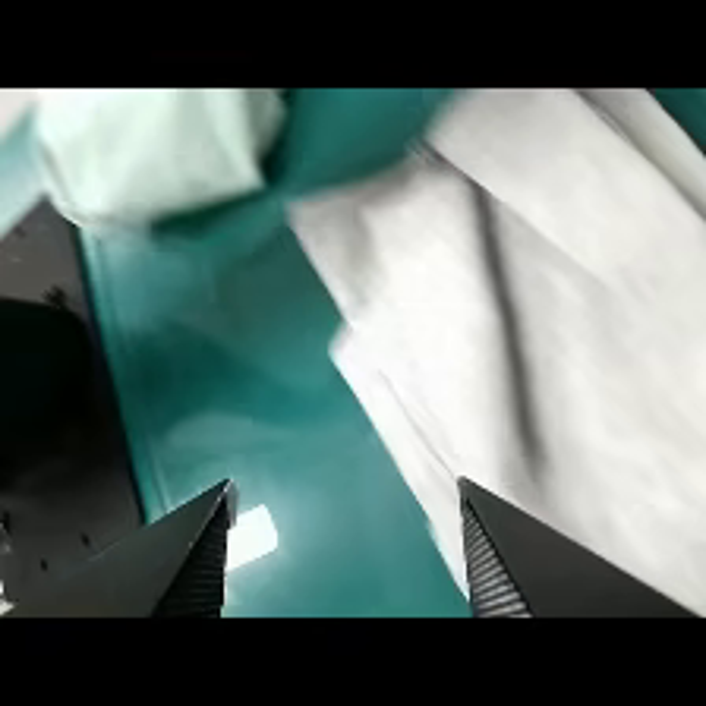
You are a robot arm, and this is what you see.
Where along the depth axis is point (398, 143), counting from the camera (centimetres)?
Its depth is about 36.1cm.
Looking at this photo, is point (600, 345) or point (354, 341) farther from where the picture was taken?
I think point (354, 341).
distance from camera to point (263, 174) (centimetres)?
Roughly 41.9cm.
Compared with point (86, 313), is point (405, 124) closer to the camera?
yep
